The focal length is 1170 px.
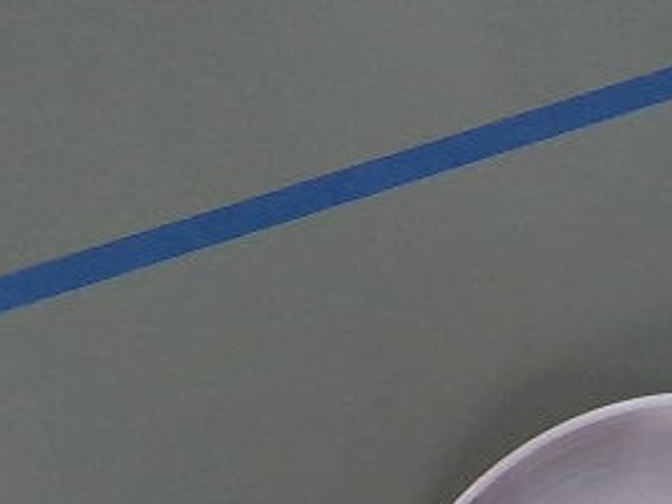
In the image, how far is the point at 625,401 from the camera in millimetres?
320

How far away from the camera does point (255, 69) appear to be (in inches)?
13.72

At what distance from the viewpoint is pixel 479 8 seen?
35.7 cm

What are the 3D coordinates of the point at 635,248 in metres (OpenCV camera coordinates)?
(0.092, -0.001, 0.354)

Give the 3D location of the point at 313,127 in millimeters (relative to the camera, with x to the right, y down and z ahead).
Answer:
(-7, -37, 348)

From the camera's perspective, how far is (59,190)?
339mm

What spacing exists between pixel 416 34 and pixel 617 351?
0.114m

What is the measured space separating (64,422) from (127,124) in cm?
8.6

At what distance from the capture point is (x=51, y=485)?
33.1cm

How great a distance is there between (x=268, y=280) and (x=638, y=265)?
113mm

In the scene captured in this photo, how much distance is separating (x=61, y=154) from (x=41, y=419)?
0.075m

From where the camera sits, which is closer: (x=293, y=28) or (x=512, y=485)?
(x=512, y=485)

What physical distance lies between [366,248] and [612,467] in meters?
0.095

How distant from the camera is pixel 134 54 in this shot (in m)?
0.346

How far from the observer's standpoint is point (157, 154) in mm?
343

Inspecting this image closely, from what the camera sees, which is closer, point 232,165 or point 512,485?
point 512,485

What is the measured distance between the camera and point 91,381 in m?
0.335

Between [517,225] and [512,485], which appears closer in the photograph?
[512,485]

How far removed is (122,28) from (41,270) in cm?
7.4

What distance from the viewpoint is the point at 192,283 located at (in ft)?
1.117

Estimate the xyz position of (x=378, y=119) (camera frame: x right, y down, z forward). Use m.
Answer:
(0.013, -0.040, 0.351)
